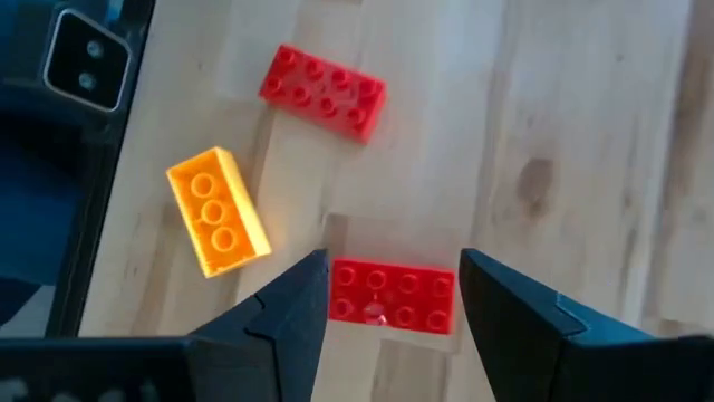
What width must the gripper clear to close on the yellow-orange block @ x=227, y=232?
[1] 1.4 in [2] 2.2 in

1

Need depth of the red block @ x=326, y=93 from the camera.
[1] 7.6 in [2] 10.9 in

1

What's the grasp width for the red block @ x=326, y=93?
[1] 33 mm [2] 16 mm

1

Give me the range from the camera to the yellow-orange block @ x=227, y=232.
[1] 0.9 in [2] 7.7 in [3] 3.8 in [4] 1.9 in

2

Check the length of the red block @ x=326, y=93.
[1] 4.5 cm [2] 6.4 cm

2

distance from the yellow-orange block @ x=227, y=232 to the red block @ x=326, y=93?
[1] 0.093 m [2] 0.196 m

1

